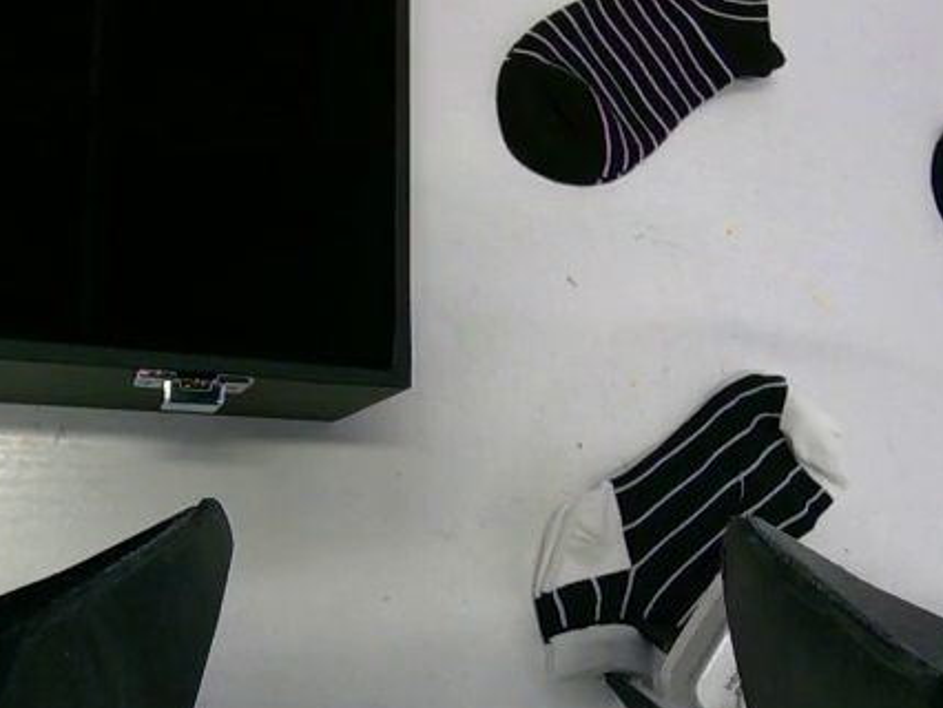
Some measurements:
1. If a photographer sorted just the latch and the sock near (596, 85) into near and far layers, would the sock near (596, 85) go in the foreground or the background?
A: the foreground B: the background
B
2. If this photo were flipped horizontally, left to right, would the sock near (596, 85) be on the right or left side of the latch?
A: left B: right
A
3. If the photo is flipped horizontally, on which side of the sock near (596, 85) would the latch appear: right or left?
A: right B: left
A
4. After mirroring the image left-to-right, which would appear higher, the sock near (596, 85) or the latch?
A: the sock B: the latch
A
5. Using a heat-style depth colormap where near is light and far is dark, would the sock near (596, 85) or the latch be the lighter patch? Choose the latch or the sock near (596, 85).
A: the sock B: the latch
B
6. If y increases upward from the bottom of the image, is the y of the sock near (596, 85) minus the y of the latch negative or positive?
A: positive B: negative
A
